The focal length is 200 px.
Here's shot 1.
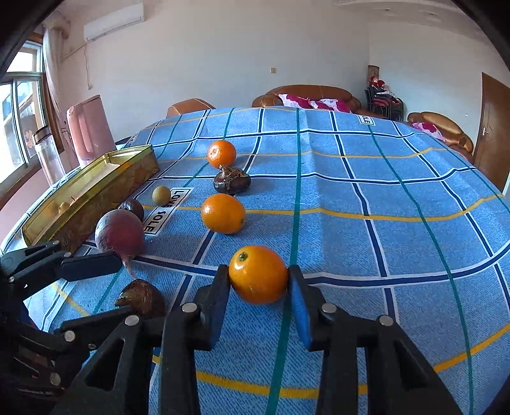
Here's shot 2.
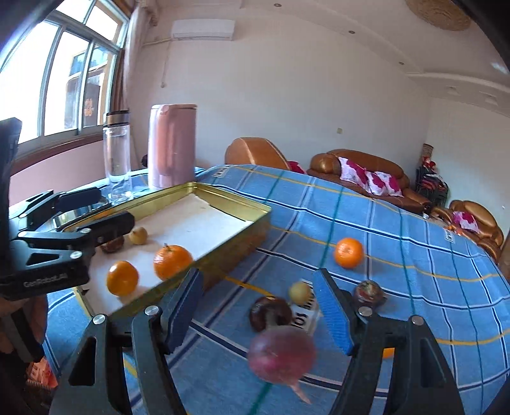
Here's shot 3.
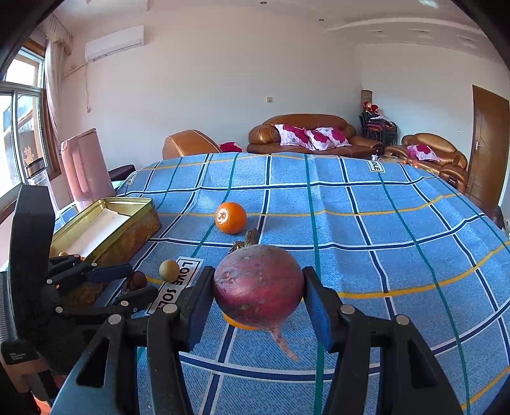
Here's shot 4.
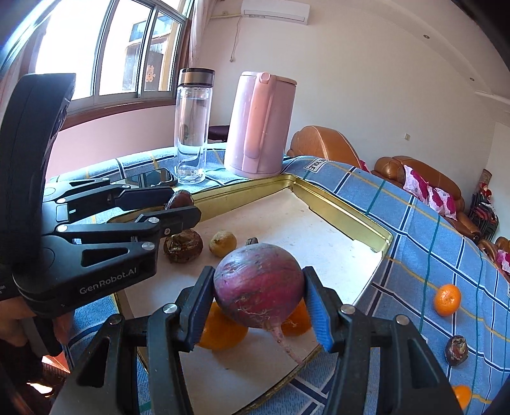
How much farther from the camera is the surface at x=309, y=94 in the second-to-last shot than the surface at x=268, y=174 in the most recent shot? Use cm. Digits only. 233.0
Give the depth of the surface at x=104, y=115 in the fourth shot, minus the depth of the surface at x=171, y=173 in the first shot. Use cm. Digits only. 52.6
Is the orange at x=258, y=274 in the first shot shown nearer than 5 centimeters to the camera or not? No.
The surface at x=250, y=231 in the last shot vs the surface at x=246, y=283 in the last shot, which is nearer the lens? surface at x=246, y=283 in the last shot
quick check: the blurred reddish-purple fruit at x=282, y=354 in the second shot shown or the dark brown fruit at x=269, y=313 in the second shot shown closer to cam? blurred reddish-purple fruit
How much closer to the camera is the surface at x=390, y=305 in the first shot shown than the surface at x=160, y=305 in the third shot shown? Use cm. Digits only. 6.9
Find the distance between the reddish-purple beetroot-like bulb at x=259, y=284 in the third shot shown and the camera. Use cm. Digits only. 8.9
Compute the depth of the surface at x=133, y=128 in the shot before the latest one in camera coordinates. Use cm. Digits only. 187.3
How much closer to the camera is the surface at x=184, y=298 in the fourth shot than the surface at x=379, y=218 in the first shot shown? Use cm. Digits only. 9.5
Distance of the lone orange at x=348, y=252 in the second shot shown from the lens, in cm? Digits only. 25.7
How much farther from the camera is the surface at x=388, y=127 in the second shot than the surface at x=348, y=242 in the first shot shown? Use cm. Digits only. 244.9
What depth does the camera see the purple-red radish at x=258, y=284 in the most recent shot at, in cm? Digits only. 9.0
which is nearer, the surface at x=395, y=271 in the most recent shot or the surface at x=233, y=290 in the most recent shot surface at x=233, y=290 in the most recent shot
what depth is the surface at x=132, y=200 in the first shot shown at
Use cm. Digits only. 19.2
